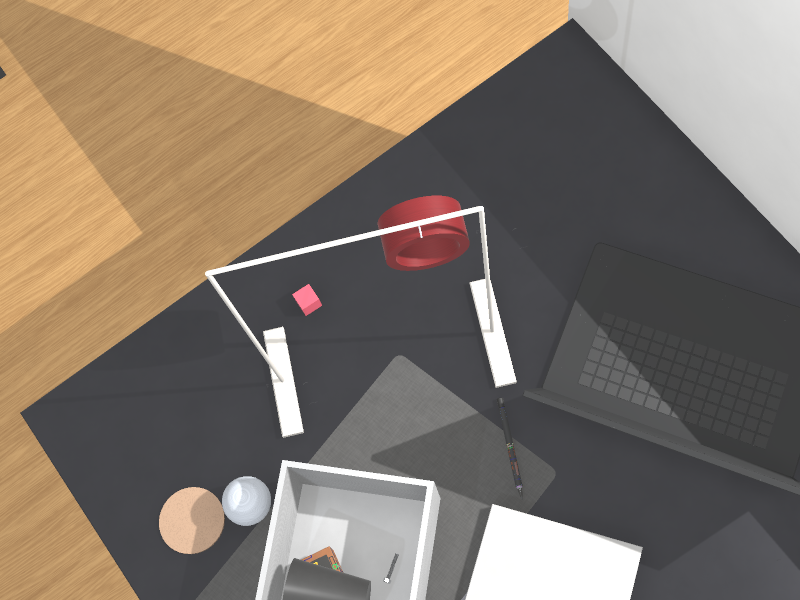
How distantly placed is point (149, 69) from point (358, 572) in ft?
4.99

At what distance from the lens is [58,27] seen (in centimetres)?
283.1

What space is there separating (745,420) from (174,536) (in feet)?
2.62

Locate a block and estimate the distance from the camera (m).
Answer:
(307,299), 1.760 m

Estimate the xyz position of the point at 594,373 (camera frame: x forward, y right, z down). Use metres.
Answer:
(1.698, 0.270, 0.102)

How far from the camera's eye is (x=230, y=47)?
2.77 m

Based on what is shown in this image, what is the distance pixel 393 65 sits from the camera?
2709 millimetres

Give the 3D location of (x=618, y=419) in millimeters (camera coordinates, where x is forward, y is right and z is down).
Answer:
(1550, 277, 152)

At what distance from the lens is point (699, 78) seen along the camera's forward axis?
5.458 ft

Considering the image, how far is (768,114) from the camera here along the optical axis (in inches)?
61.48

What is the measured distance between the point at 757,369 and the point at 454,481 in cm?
44.3

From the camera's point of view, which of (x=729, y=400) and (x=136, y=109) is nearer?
(x=729, y=400)

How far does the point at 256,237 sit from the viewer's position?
2.60 m

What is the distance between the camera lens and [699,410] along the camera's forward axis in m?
1.67

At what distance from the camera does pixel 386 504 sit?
1674mm

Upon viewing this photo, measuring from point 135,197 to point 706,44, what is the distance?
145.6cm

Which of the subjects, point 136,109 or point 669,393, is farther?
point 136,109
